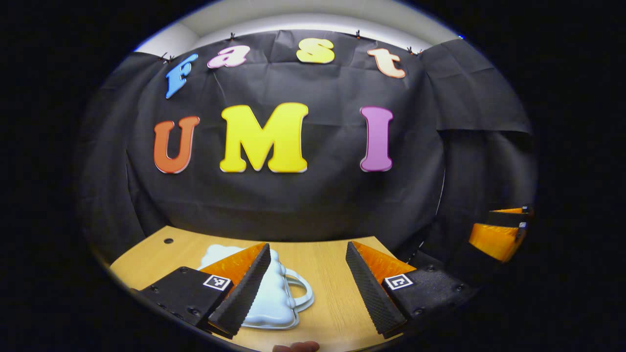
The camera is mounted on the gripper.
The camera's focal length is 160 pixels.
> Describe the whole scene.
A wooden table stands in front of a black cloth backdrop decorated with colourful letters spelling "Fast UMI". A pale blue object with a looped handle lies on the table between and behind two black-and-orange gripper fingers. The view is a round fisheye image with dark edges.
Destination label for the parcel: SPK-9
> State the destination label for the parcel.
The parcel's destination label is SPK-9.
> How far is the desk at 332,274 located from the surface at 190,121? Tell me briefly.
0.912 meters
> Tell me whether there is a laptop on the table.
No, there is no laptop on the table.
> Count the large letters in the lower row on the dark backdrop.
Three letters.
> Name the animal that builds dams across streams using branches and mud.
The beaver builds dams across streams using branches and mud.
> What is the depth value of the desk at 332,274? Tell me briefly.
I'd estimate 0.456 meters.
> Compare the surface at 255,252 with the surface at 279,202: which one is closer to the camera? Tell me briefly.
The surface at 255,252, I think.
